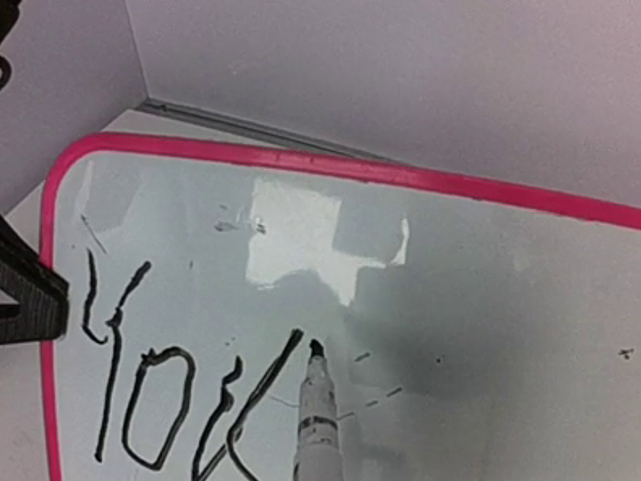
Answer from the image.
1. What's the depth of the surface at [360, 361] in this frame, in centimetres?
~16 cm
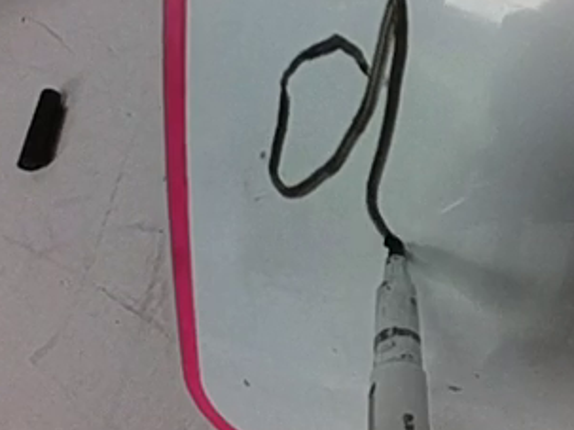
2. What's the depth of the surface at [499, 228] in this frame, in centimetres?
~12 cm
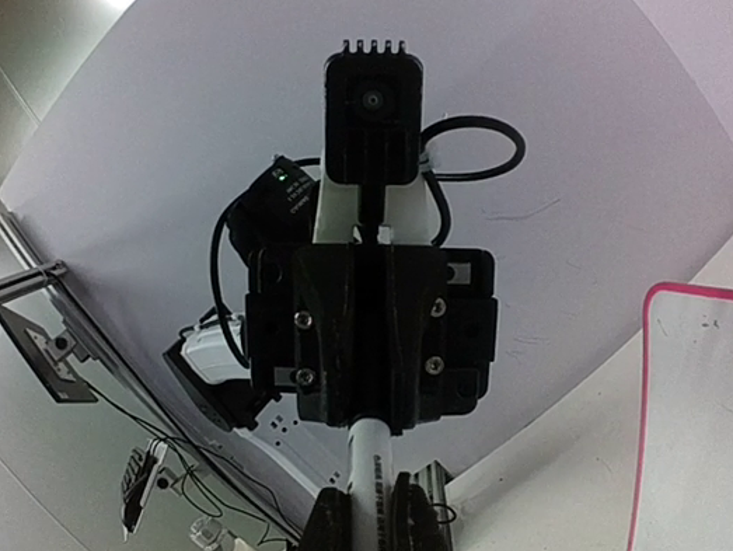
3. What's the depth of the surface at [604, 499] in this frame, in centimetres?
~49 cm
